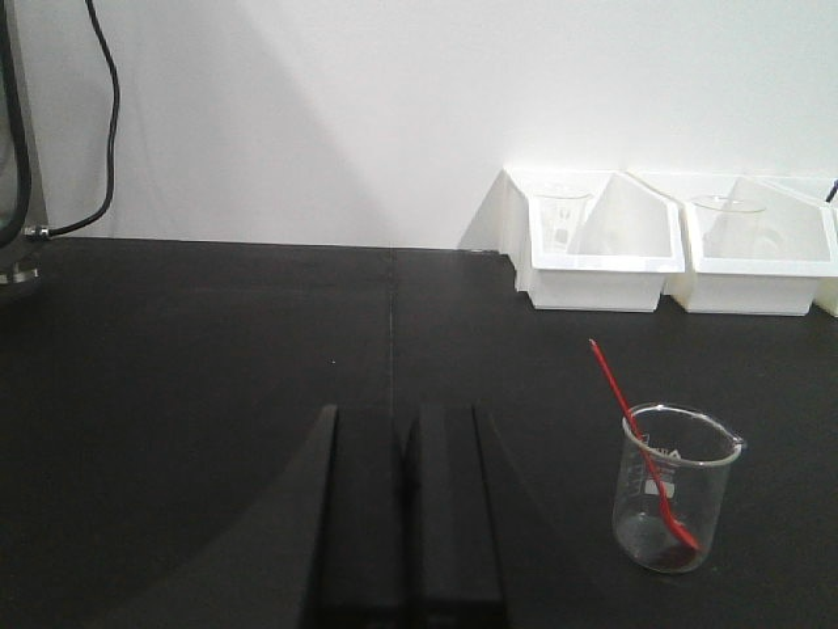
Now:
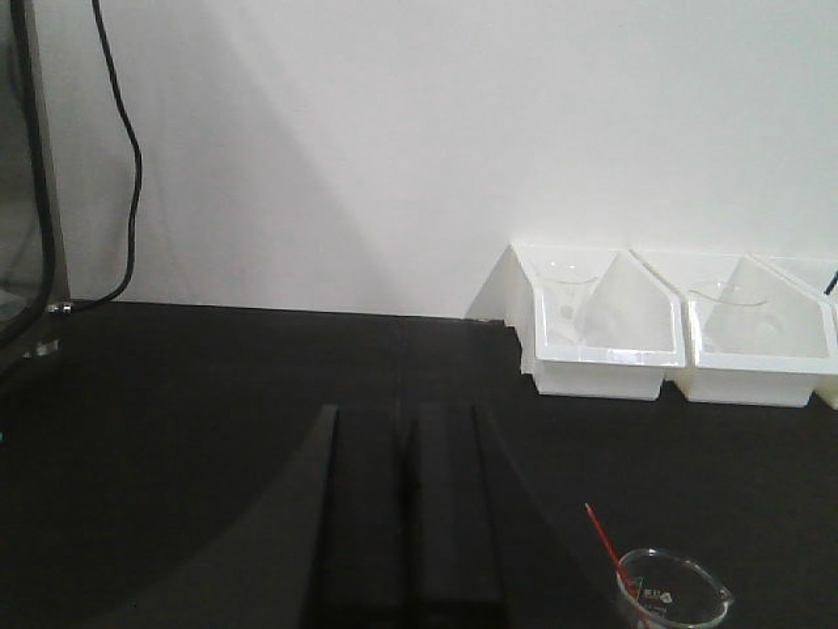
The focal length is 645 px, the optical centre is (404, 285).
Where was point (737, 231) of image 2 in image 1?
[734, 150]
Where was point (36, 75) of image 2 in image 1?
out of view
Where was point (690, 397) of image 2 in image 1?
[689, 308]
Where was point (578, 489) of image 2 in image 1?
[578, 384]
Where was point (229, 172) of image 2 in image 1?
[211, 96]
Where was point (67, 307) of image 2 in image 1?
[44, 230]
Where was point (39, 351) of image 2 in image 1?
[17, 278]
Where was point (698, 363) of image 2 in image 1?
[697, 268]
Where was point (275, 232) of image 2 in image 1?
[260, 161]
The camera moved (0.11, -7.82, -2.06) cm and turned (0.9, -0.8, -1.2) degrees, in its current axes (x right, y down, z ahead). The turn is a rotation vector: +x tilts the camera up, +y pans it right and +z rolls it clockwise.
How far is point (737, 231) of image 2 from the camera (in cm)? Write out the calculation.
Same point in image 1: (734, 150)
Lens distortion: small
With the camera's turn undone = (734, 150) rotated by (-0.9, 0.8, 1.2) degrees = (747, 167)
Shift in y = 167 − 231 = -64 px
Pixels from centre = 167 − 285 = -118 px
Depth = (focal length × move down − pixels from centre × move ahead) / shift = (645 × (-7.82) − (-118) × (-2.06)) / (-64) = (-5043.9 − 243.08) / (-64) = -5286.98 / (-64) = 82.6 cm
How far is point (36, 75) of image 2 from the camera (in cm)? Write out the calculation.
Same point in image 1: out of view, so can't triangulate
Depth ≈ 64.4 cm
